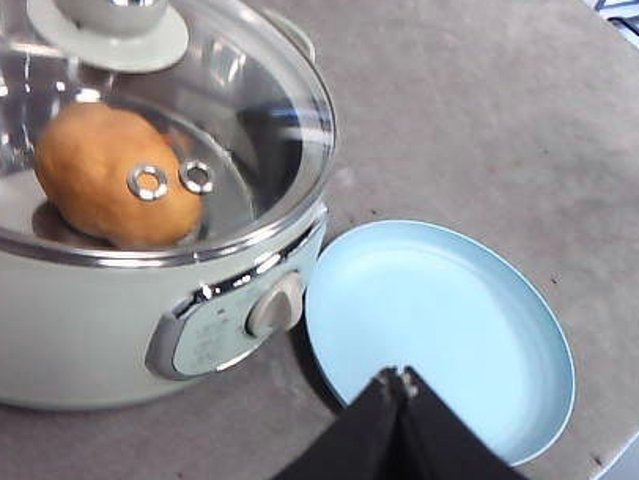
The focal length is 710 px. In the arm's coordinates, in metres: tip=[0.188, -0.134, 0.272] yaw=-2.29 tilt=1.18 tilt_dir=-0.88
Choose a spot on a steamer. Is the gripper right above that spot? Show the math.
Steamer: pixel (71, 309)
Going straight down, the gripper lands: below the picture
Error right in the picture ≈ -0.087 m
Error up in the picture ≈ 0.121 m
Picture right, in the arm's axes = (cos(yaw), sin(yaw)) = (cos(-2.29), sin(-2.29)) = (-0.659, -0.752)
Picture up, in the arm's axes = (-sin(yaw), cos(yaw)) = (0.752, -0.659)
Move = error right × picture right + error up × picture up = -0.087 × (-0.659, -0.752) + 0.121 × (0.752, -0.659) = (0.148, -0.014) m
Goal = tip + move = (0.188, -0.134) + (0.148, -0.014) = (0.336, -0.148) m
Length of the move = √(0.148² + (-0.014)²) = 0.149 m
Lined up (within 0.02 m)? 0.149 ≥ 0.02, so no
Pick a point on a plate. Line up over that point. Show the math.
Plate: pixel (441, 339)
Going straight down, the gripper lands: below the picture
Error right in the picture ≈ 0.129 m
Error up in the picture ≈ 0.238 m
Picture right, in the arm's axes = (cos(yaw), sin(yaw)) = (cos(-2.29), sin(-2.29)) = (-0.659, -0.752)
Picture up, in the arm's axes = (-sin(yaw), cos(yaw)) = (0.752, -0.659)
Move = error right × picture right + error up × picture up = 0.129 × (-0.659, -0.752) + 0.238 × (0.752, -0.659) = (0.094, -0.254) m
Goal = tip + move = (0.188, -0.134) + (0.094, -0.254) = (0.282, -0.388) m
Length of the move = √(0.094² + (-0.254)²) = 0.271 m
Lined up before moving (within 0.02 m)? 0.271 ≥ 0.02, so no
